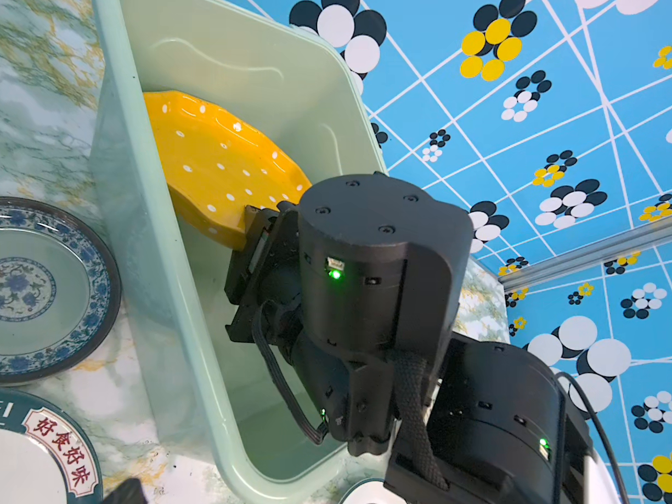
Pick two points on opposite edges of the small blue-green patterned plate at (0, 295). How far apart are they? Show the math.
Physical size ≈ 14.9 cm
Endpoints: (0, 197), (0, 383)
Apparent size = 383 - 197 = 186 px
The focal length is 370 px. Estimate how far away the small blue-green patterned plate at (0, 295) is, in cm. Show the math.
Distance from the camera = focal length × physical size / apparent size = 370 × 14.9 / 186 = 29.6 cm
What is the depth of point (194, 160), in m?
0.336
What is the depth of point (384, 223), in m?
0.135
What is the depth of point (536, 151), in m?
0.695
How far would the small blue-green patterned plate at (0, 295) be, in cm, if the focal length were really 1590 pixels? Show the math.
Distance from the camera = focal length × physical size / apparent size = 1590 × 14.9 / 186 = 127.4 cm
